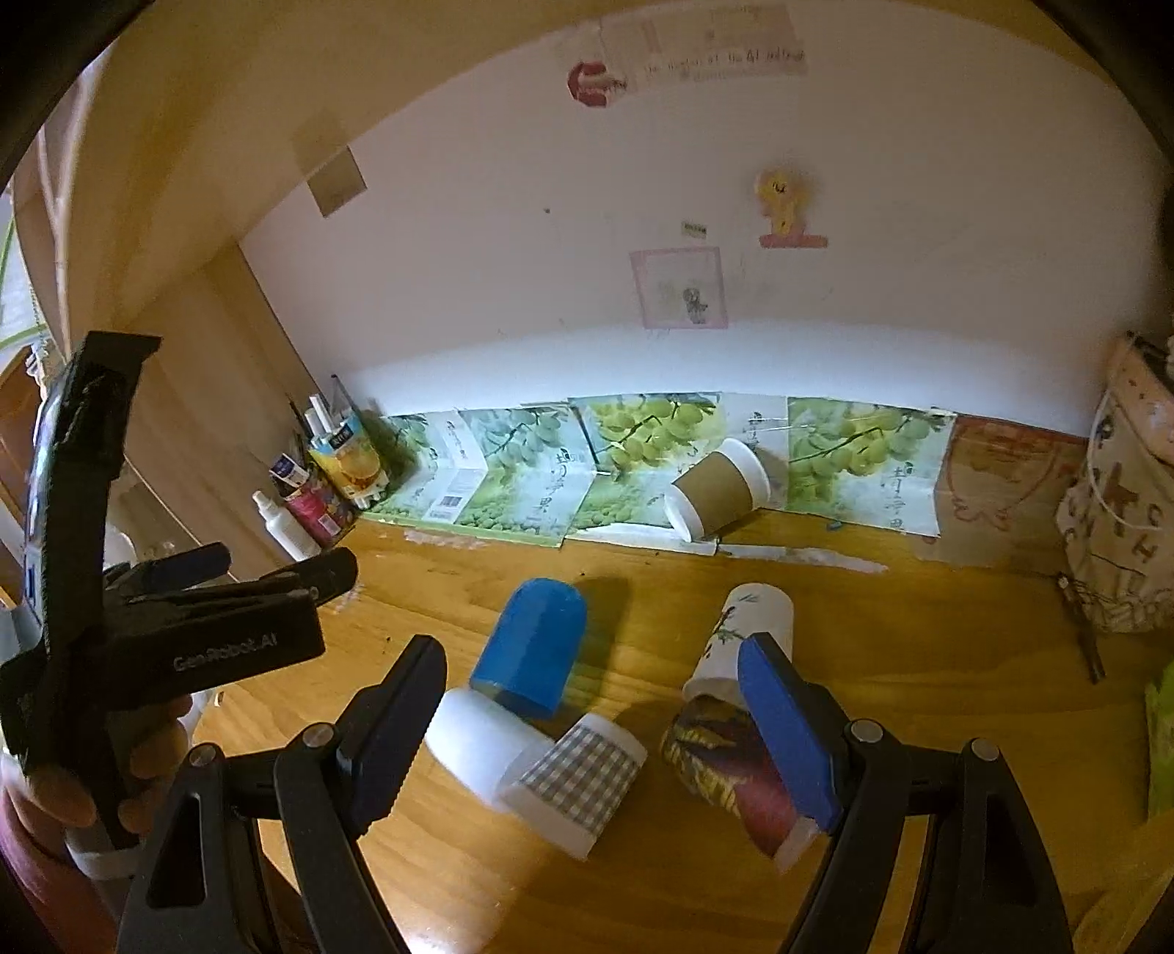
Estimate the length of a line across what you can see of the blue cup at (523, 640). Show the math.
Physical size: about 6.5 cm
Edges: (495, 626), (573, 664)
Apparent size = sqrt((573 - 495)^2 + (664 - 626)^2) = 87 px
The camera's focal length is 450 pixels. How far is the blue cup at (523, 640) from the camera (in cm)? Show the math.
Distance = focal length * physical size / apparent size = 450 * 6.5 / 87 = 33.6 cm
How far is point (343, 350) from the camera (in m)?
0.495
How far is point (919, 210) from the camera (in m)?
0.192
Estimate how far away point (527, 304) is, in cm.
37.4
